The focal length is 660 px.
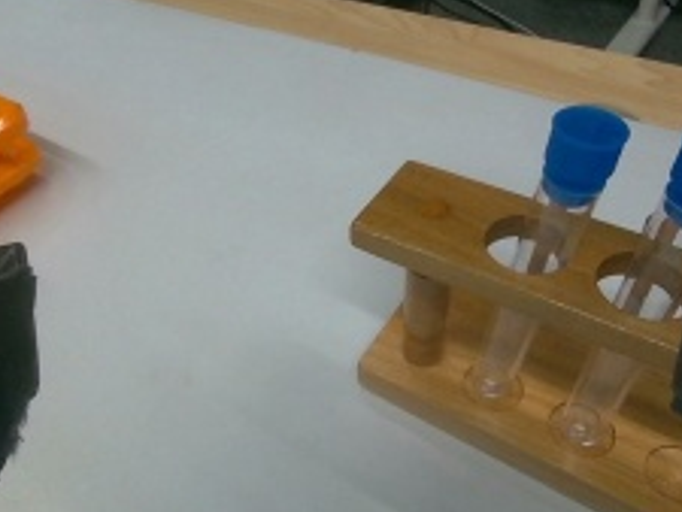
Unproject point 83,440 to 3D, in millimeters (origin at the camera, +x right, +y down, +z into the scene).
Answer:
(-96, 69, 241)

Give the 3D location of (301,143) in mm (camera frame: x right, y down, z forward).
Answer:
(-22, -61, 358)

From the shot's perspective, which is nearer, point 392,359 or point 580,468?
point 580,468

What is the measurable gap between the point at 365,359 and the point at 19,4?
46.1 centimetres

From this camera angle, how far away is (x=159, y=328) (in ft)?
0.905

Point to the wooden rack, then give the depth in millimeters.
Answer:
[492,371], 217 millimeters

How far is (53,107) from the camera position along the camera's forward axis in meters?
0.404

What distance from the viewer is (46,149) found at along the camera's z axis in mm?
371

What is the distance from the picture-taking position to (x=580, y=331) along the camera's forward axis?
167mm

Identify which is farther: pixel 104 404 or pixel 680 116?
pixel 680 116

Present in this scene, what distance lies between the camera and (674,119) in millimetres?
385

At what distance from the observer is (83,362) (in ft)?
0.871

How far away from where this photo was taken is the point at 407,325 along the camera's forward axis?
0.745ft

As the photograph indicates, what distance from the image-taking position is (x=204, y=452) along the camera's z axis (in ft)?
0.773

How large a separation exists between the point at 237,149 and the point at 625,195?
0.641 feet

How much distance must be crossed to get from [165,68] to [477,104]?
0.671 ft

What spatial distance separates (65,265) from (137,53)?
203mm

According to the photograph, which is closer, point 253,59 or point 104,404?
point 104,404
